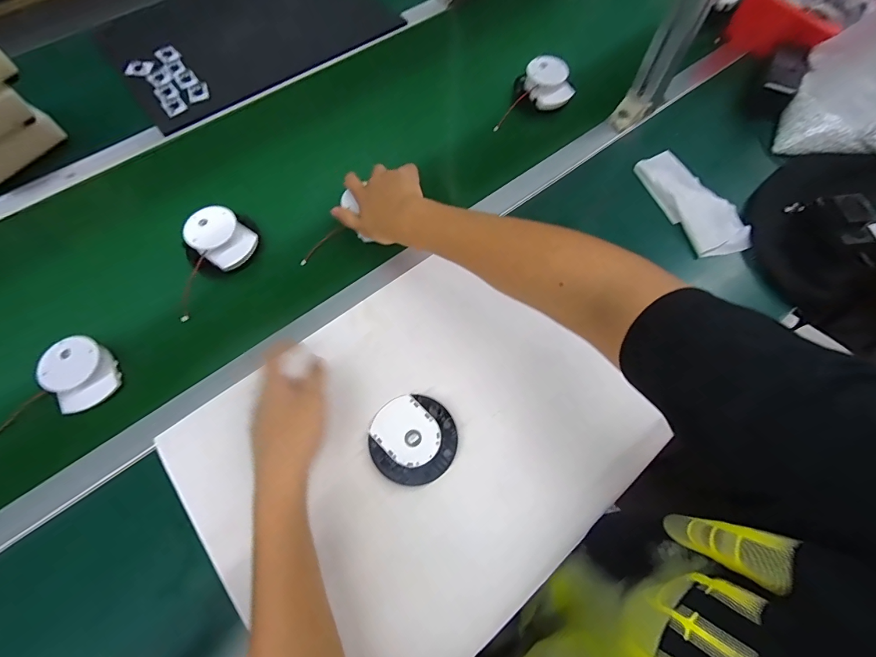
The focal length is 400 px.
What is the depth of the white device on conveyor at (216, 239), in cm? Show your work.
Endpoints: (182, 238), (259, 238)
True size ≈ 10.2 cm
Apparent size = 259 − 182 = 77 px
Depth = focal length × true size ÷ apparent size = 400 × 10.2 ÷ 77 = 53.0 cm
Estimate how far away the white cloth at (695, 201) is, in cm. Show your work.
Endpoints: (658, 153), (736, 253)
True size ≈ 18.6 cm
Apparent size = √((736 − 658)² + (253 − 153)²) = 127 px
Depth = focal length × true size ÷ apparent size = 400 × 18.6 ÷ 127 = 58.6 cm
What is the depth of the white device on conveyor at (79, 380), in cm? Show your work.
Endpoints: (55, 343), (102, 402)
True size ≈ 8.8 cm
Apparent size = √((102 − 55)² + (402 − 343)²) = 75 px
Depth = focal length × true size ÷ apparent size = 400 × 8.8 ÷ 75 = 46.9 cm
